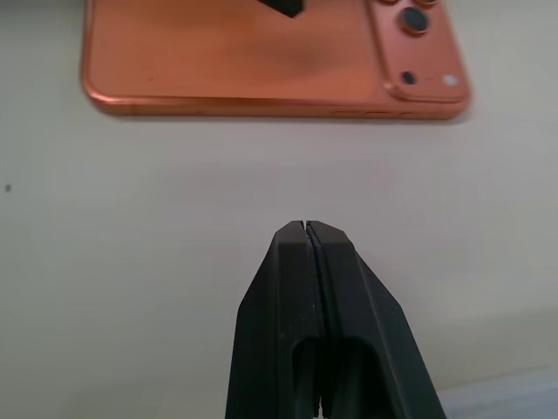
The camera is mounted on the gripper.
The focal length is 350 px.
farther item, the spot at [453, 103] vs the spot at [112, 132]:
the spot at [453, 103]
depth of the spot at [271, 114]:
0.155 meters
the spot at [283, 270] distance to camera:
0.069 meters
camera depth of the spot at [287, 236]:
0.081 meters
the spot at [95, 21] depth:
0.143 meters
